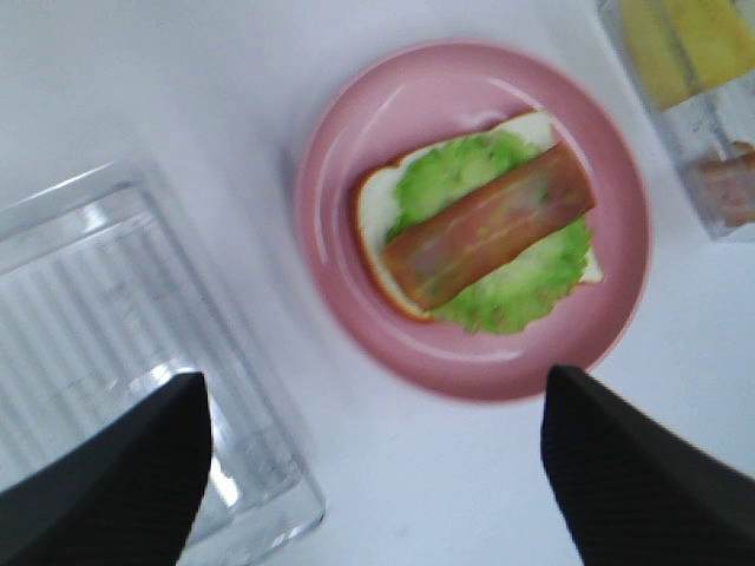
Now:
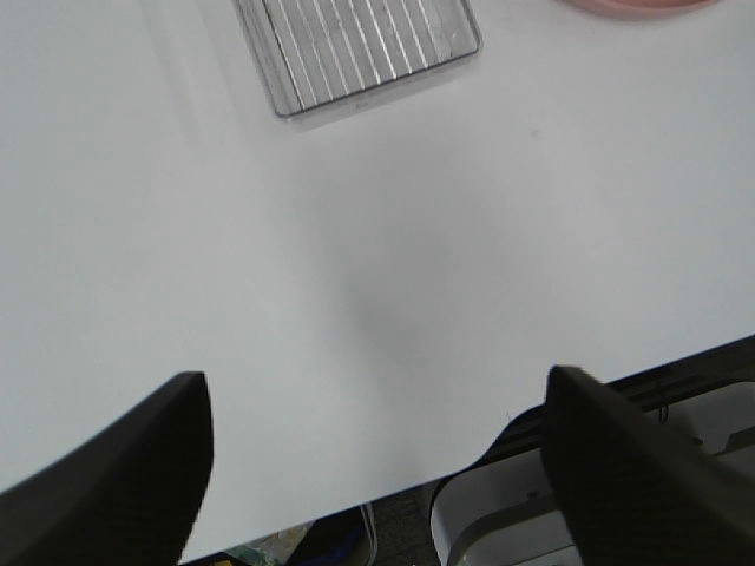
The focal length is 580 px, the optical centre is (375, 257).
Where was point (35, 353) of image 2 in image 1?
out of view
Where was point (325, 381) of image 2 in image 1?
out of view
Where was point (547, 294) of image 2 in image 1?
out of view
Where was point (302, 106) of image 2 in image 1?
out of view
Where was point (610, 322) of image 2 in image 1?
out of view
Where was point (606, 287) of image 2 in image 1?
out of view
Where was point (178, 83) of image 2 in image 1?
out of view
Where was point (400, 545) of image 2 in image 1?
out of view
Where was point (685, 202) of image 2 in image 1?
out of view
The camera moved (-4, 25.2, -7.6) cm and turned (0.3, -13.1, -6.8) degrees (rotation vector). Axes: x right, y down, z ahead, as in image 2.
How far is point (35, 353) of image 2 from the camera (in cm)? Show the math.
In image 1: out of view, so can't triangulate
Depth ~ 38.4 cm
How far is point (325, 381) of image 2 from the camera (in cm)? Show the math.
In image 1: out of view, so can't triangulate
Depth ~ 38.3 cm
